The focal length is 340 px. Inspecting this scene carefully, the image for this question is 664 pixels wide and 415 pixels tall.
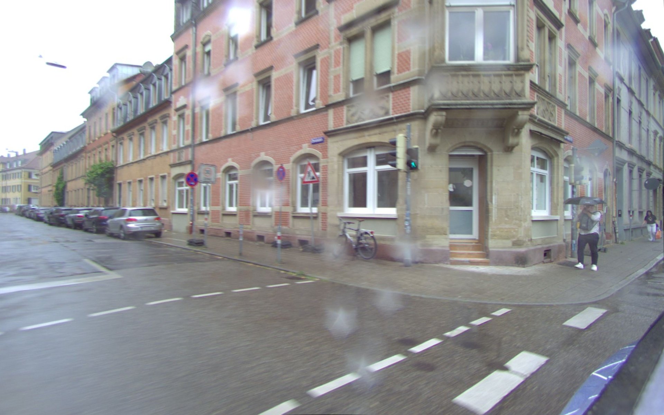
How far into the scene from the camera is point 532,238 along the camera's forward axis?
9.15m

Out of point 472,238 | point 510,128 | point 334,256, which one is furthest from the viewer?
point 334,256

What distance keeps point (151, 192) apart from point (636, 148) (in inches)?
1152

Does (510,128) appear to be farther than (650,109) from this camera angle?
No

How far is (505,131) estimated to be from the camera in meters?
8.82

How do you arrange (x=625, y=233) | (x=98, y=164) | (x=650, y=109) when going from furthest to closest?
(x=98, y=164)
(x=650, y=109)
(x=625, y=233)

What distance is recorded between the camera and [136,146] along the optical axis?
84.1 feet

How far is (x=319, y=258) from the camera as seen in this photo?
981 centimetres

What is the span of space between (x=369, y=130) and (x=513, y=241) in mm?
4796

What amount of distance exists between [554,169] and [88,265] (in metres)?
13.4

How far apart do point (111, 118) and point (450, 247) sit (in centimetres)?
3277

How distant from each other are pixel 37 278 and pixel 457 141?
9.95m

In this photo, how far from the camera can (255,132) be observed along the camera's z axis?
14532 millimetres

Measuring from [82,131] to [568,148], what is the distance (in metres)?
46.2

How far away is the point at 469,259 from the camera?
8.77 metres

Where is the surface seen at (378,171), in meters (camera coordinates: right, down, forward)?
(1.53, -0.91, 10.22)

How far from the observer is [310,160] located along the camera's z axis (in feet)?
37.4

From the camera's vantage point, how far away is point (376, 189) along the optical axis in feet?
33.7

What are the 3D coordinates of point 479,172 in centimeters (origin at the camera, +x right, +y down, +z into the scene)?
(422, -84, 954)

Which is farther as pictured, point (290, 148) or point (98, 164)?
point (98, 164)

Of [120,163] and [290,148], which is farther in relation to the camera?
[120,163]

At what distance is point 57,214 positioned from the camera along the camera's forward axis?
26.7 meters

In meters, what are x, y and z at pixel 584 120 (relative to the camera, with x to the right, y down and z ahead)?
(9.51, -2.95, 12.71)
